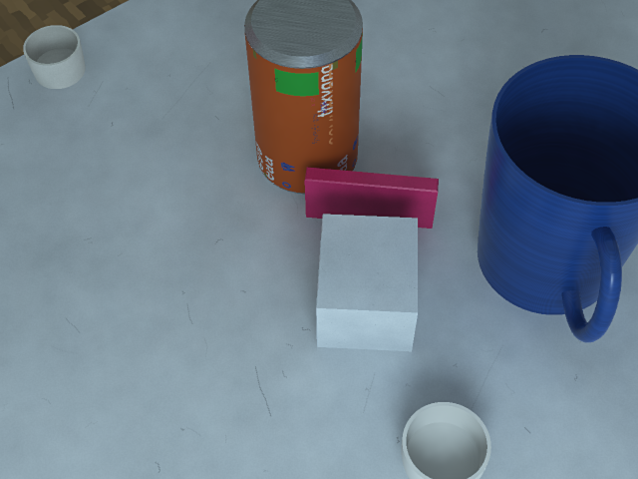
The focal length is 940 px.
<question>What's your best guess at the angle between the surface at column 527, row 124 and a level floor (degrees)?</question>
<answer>86°</answer>
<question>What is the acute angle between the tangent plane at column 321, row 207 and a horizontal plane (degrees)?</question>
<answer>90°</answer>
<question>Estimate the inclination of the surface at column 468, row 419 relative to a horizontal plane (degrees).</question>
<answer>87°</answer>
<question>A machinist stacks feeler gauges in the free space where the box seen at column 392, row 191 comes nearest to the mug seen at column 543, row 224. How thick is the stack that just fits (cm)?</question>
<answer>2.6 cm</answer>
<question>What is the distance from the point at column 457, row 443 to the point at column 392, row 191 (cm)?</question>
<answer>15.2 cm</answer>
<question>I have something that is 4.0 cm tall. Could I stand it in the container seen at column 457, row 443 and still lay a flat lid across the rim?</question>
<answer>no</answer>
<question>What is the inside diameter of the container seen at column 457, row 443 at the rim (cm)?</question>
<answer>4.2 cm</answer>
